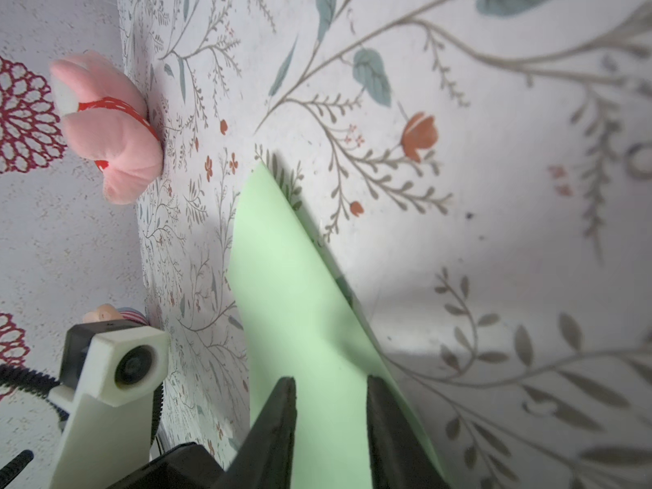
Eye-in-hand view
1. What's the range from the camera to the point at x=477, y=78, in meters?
About 0.064 m.
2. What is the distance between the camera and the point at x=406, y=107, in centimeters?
About 7.8 cm.
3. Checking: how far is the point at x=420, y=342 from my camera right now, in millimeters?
About 83 mm.
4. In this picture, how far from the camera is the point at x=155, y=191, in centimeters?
About 35.9 cm.
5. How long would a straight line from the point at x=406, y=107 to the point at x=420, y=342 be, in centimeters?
About 6.5 cm.
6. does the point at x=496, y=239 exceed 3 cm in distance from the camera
Yes.
